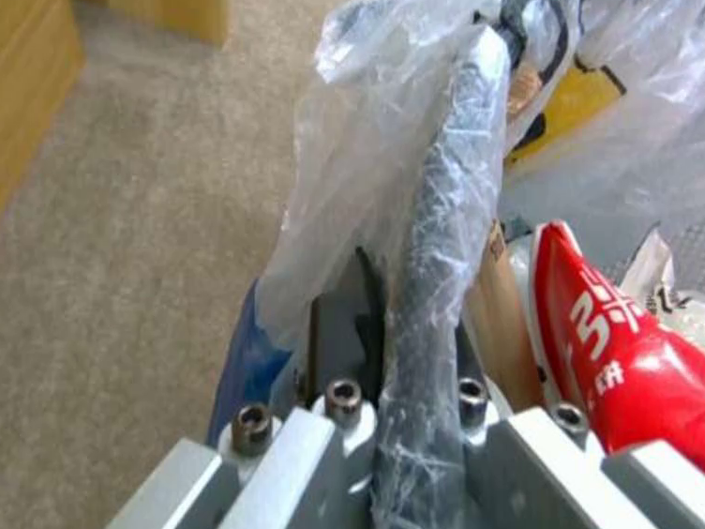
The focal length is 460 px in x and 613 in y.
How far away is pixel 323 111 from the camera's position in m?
0.14

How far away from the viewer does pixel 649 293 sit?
17.0cm

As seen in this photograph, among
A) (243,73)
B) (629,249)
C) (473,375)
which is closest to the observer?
(473,375)

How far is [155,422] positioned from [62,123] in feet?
0.97

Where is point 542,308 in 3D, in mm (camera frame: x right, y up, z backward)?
(56, -10, -138)

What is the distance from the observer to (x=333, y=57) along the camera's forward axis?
14.5 cm

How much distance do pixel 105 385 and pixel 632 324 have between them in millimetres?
415

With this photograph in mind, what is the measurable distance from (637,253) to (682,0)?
0.07 meters

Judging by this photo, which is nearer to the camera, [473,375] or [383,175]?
[473,375]

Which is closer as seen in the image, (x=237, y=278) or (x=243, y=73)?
(x=237, y=278)

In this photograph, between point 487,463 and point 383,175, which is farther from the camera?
point 383,175

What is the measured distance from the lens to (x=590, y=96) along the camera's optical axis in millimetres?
154

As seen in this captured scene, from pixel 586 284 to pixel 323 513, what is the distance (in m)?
0.09

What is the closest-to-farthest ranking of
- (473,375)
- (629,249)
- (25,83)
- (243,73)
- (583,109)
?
1. (473,375)
2. (583,109)
3. (629,249)
4. (25,83)
5. (243,73)

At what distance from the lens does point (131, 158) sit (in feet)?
1.67

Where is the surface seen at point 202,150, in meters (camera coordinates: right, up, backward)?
(-0.177, 0.100, -0.538)

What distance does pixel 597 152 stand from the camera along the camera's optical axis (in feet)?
0.56

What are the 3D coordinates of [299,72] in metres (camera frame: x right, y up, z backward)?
(-0.072, 0.192, -0.619)

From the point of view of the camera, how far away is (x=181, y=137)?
0.54m

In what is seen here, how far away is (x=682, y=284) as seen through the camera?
0.19 meters

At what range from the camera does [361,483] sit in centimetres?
9.2

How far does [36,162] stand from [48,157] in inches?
0.50

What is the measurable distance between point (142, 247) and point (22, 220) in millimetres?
119
